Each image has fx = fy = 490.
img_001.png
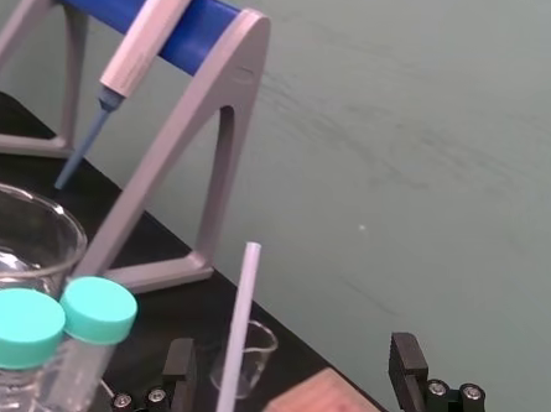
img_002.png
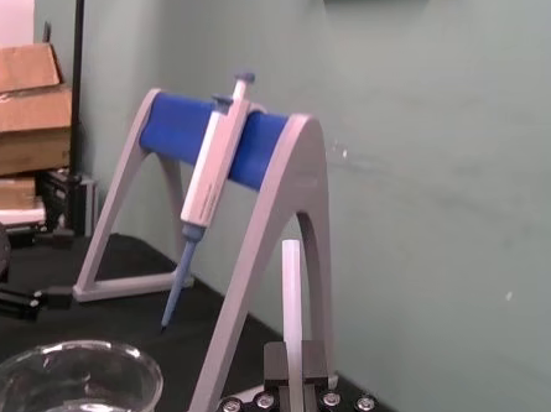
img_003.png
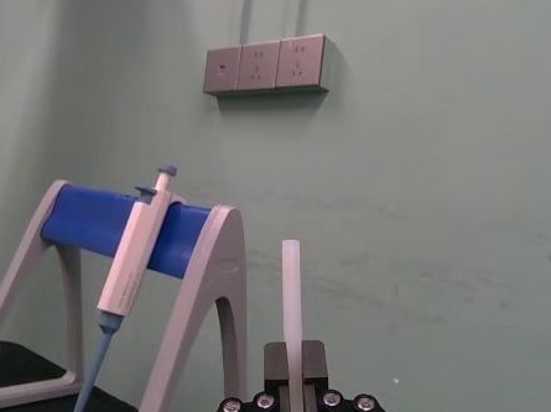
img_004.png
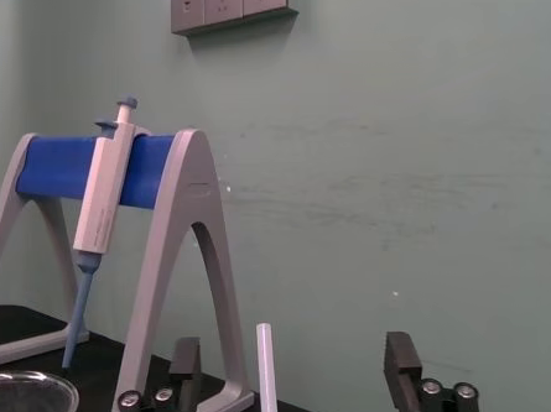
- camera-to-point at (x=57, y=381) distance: 27.6 centimeters
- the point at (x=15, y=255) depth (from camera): 137.1 centimeters
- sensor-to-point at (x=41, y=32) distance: 120.1 centimeters
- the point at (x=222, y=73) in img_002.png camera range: 111.3 centimeters
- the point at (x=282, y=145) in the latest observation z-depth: 79.7 centimeters
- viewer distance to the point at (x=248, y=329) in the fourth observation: 86.8 centimeters
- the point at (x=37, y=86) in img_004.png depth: 122.9 centimeters
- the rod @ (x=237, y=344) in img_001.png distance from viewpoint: 21.6 centimeters
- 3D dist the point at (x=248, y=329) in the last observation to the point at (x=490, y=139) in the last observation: 50.6 centimeters
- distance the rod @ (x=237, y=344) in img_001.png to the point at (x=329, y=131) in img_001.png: 57.9 centimeters
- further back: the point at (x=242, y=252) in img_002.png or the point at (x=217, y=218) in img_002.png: The point at (x=217, y=218) in img_002.png
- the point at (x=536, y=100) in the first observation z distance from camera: 60.1 centimeters
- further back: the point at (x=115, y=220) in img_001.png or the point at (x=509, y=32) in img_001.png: The point at (x=509, y=32) in img_001.png
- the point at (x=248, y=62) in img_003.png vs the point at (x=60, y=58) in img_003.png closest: The point at (x=248, y=62) in img_003.png
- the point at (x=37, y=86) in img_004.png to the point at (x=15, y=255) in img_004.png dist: 48.6 centimeters
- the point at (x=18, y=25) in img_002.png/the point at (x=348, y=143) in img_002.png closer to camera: The point at (x=348, y=143) in img_002.png
